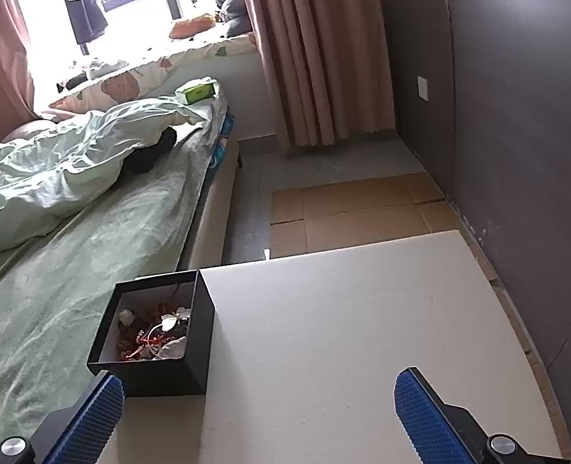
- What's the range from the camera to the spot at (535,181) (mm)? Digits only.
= 665
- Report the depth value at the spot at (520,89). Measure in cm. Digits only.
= 63.7
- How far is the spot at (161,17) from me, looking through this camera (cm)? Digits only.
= 217.3
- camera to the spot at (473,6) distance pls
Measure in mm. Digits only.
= 702
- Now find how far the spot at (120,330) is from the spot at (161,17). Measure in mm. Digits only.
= 2615
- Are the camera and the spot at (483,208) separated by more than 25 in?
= yes
